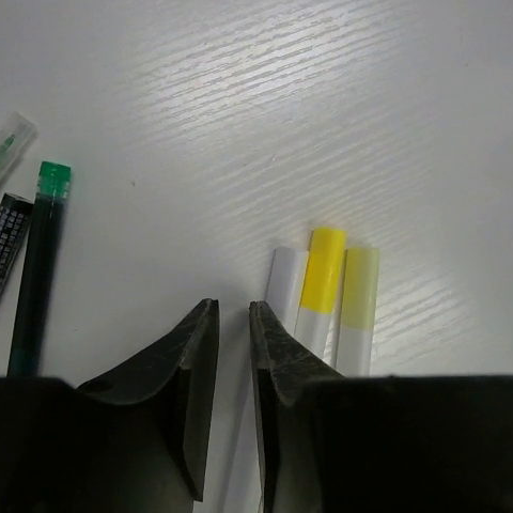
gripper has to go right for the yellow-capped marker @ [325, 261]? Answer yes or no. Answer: yes
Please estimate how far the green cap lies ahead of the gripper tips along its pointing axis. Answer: 2.7cm
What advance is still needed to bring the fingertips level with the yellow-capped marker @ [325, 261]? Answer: 1.6cm
